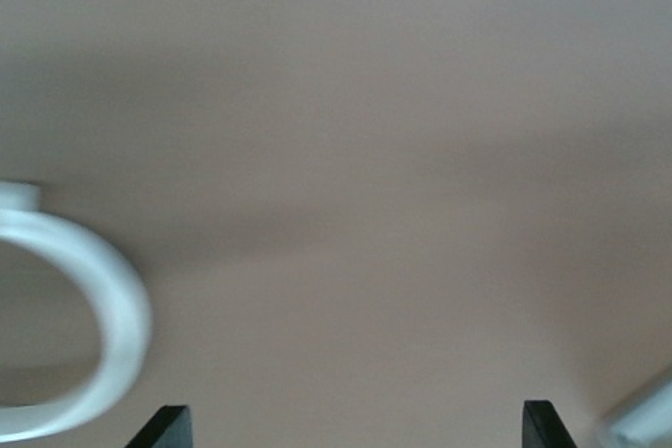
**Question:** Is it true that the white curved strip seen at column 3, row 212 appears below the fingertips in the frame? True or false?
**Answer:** False.

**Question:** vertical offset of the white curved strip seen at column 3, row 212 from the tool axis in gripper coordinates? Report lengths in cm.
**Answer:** It's 4.2 cm up.

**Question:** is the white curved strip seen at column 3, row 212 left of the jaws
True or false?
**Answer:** true

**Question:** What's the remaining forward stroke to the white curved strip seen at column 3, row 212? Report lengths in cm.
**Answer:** The white curved strip seen at column 3, row 212: 17.5 cm.

